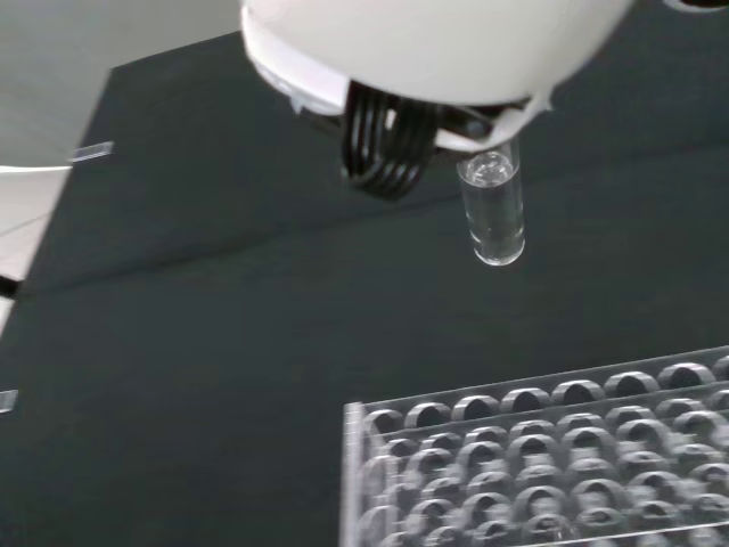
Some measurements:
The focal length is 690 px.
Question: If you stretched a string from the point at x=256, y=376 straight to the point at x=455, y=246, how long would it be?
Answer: About 16.8 centimetres.

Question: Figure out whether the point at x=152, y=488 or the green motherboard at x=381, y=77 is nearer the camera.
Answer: I don't see the green motherboard anywhere in the frame.

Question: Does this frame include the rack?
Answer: Yep.

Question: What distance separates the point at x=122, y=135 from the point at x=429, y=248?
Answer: About 38.8 centimetres.

